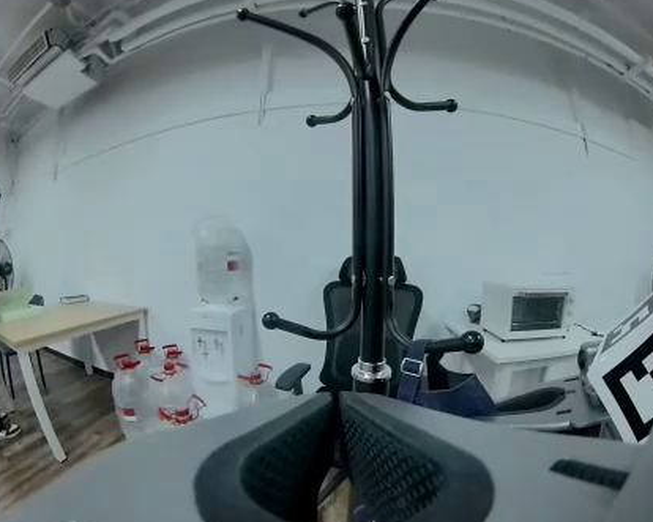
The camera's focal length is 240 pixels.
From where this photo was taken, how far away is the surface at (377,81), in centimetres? The depth of the surface at (377,81) is 28.2 cm.
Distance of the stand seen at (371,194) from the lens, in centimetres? The stand seen at (371,194) has a depth from the camera of 28.8 cm.
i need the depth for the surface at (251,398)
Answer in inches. The surface at (251,398) appears at a camera distance of 48.8 in.
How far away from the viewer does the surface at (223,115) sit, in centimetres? The surface at (223,115) lies at roughly 157.1 cm from the camera.
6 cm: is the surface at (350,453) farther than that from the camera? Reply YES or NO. YES
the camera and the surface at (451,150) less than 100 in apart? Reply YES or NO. YES
